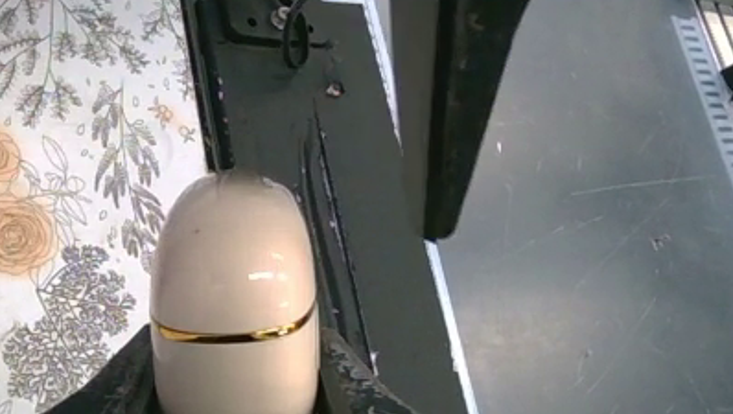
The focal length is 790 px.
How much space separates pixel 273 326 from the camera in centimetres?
10.1

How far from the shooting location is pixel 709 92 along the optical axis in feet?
2.44

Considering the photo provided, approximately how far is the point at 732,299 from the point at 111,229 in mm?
487

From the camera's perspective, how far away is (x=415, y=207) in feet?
0.41

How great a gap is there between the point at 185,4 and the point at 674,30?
471 mm

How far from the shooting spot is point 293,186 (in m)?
0.46

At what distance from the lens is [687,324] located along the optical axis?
606 millimetres

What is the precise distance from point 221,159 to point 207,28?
8.2 centimetres

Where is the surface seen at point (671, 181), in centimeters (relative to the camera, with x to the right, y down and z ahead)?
(23.4, -1.9, 66.0)

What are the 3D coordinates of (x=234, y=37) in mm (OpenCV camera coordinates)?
(-79, -100, 465)

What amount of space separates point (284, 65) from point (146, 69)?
89 millimetres

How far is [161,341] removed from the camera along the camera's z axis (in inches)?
4.05

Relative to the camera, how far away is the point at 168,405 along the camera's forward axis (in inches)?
4.06

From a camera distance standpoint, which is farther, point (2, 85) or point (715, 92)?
point (715, 92)

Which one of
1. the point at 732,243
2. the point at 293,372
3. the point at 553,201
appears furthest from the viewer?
the point at 732,243

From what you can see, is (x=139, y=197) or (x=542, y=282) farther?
(x=542, y=282)

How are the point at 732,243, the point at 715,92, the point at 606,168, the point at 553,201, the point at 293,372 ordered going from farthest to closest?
the point at 715,92
the point at 732,243
the point at 606,168
the point at 553,201
the point at 293,372

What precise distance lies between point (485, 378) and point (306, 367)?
39.0 centimetres

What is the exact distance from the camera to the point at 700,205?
672 mm

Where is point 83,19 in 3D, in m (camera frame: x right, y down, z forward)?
(-0.155, -0.103, 0.419)

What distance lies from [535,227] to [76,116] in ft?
1.02

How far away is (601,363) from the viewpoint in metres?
0.54

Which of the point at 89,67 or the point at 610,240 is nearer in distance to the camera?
the point at 89,67
